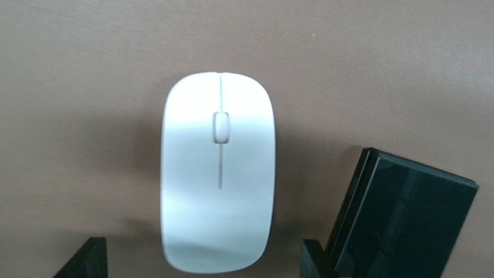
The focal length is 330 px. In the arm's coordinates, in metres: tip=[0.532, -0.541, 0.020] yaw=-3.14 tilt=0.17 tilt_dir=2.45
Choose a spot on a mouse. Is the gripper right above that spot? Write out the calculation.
Mouse: pixel (219, 169)
Spot straight below the gripper: (204, 246)
Error right in the picture ~ 0.008 m
Error up in the picture ~ 0.040 m
Picture right, in the arm's axes = (cos(yaw), sin(yaw)) = (cos(-3.14), sin(-3.14)) = (-1.000, -0.002)
Picture up, in the arm's axes = (-sin(yaw), cos(yaw)) = (0.002, -1.000)
Move = error right * picture right + error up * picture up = 0.008 * (-1.000, -0.002) + 0.040 * (0.002, -1.000) = (-0.008, -0.040) m
Goal = tip + move = (0.532, -0.541) + (-0.008, -0.040) = (0.524, -0.581) m
Distance to move = sqrt((-0.008)**2 + (-0.040)**2) = 0.041 m
Lined up (within 0.02 m)? 0.041 >= 0.02, so no
